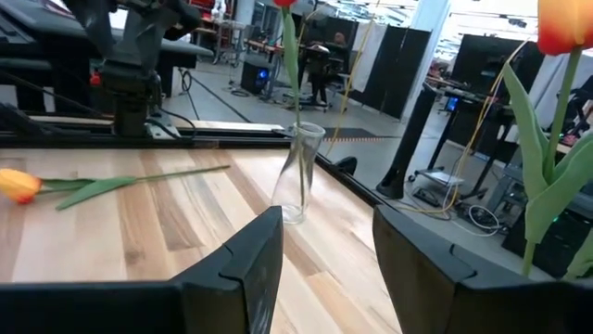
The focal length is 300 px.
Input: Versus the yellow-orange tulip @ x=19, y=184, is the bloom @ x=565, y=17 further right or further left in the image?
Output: right
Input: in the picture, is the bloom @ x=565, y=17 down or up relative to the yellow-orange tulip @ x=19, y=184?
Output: up
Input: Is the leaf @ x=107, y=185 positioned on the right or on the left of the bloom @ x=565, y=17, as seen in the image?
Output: left
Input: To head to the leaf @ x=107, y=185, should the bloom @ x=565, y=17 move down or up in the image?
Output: down
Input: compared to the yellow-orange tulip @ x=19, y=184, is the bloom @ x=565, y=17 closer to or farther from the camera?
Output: closer
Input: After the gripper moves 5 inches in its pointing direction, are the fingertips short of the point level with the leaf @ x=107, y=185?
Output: yes
